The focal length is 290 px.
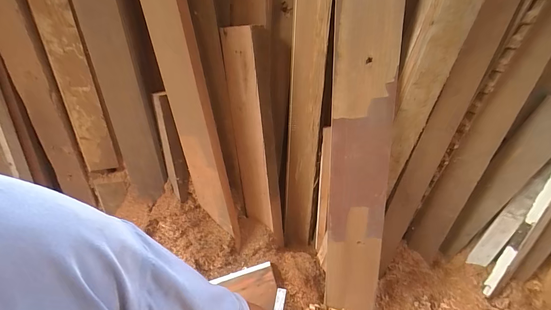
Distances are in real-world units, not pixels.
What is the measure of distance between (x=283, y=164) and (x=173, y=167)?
15.21 inches

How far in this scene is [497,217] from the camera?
3.354 feet

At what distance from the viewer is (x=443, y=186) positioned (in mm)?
990

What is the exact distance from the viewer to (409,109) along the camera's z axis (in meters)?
0.78

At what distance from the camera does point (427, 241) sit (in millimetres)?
1065

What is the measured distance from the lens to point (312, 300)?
979 mm

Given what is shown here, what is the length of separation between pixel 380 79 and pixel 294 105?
0.888ft

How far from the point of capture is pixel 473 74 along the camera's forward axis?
774mm

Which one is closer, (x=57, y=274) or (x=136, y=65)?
(x=57, y=274)

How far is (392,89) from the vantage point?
2.492ft

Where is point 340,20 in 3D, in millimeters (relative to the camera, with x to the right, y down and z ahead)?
(171, -351, 765)

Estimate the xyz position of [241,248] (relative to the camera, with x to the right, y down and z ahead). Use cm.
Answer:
(-11.9, 32.4, 101.8)

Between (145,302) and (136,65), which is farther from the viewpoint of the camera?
(136,65)

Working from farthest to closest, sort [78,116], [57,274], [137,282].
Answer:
[78,116]
[137,282]
[57,274]

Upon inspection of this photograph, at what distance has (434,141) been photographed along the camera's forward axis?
855 millimetres

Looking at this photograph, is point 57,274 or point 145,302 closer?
point 57,274

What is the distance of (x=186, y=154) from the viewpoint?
886mm

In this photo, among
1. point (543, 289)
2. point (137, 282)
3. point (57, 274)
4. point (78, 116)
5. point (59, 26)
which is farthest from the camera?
point (543, 289)

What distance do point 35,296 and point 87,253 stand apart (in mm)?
33

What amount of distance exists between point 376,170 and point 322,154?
0.691 feet

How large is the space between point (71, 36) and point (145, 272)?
75.7cm

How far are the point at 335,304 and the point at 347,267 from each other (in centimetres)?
14.7

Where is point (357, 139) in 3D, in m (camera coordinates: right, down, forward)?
(0.221, -0.043, 0.792)
